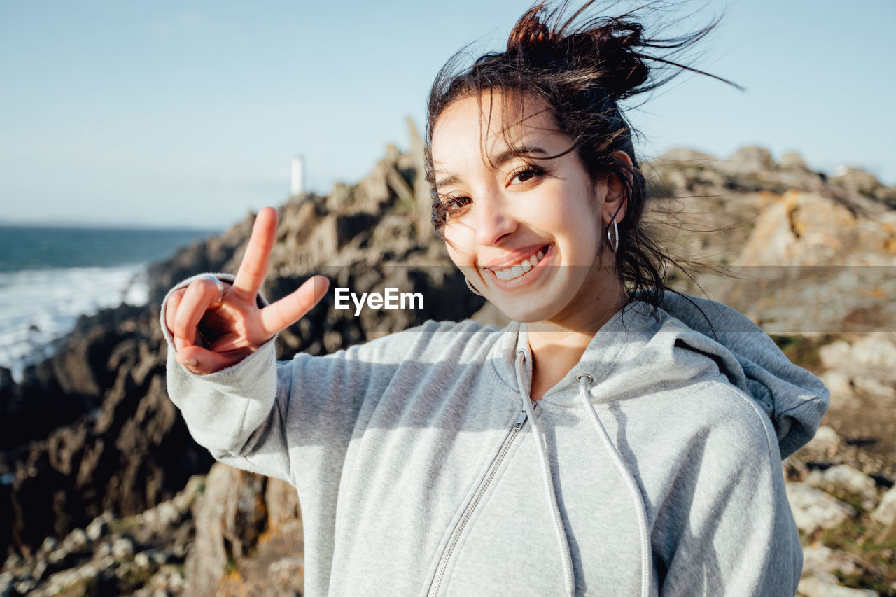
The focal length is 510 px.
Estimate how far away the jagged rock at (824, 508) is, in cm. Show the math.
Edges: (791, 509), (854, 509)
Real size ≈ 34.1 cm
Apparent size = 854 - 791 = 63 px
Distance from the camera = focal length · real size / apparent size = 510 · 34.1 / 63 = 276.0 cm
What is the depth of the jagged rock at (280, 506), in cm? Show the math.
Edges: (270, 477), (275, 529)
Real size ≈ 40.0 cm
Apparent size = √((275 - 270)² + (529 - 477)²) = 52 px
Distance from the camera = focal length · real size / apparent size = 510 · 40.0 / 52 = 392.3 cm
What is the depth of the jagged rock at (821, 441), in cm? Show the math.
Edges: (835, 430), (813, 460)
Real size ≈ 25.0 cm
Apparent size = √((835 - 813)² + (460 - 430)²) = 37 px
Distance from the camera = focal length · real size / apparent size = 510 · 25.0 / 37 = 344.6 cm
